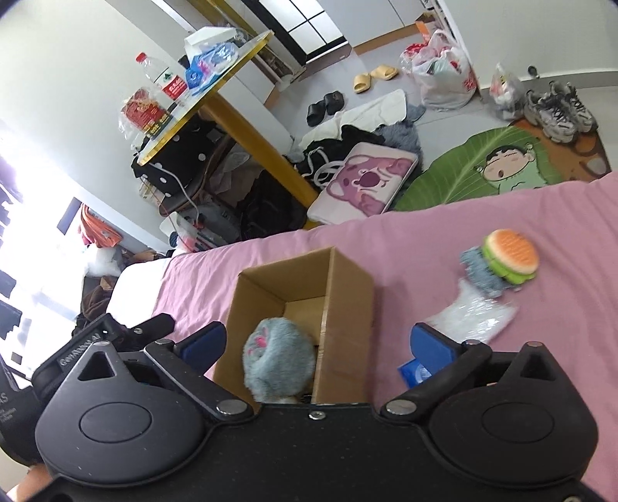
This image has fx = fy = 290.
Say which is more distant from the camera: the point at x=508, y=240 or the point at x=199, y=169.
The point at x=199, y=169.
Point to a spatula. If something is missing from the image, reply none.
none
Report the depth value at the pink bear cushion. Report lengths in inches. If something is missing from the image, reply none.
38.3 inches.
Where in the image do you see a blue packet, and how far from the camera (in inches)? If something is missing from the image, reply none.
x=415, y=373, 9.2 inches
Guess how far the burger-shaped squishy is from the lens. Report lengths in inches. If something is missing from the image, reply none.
8.6 inches.
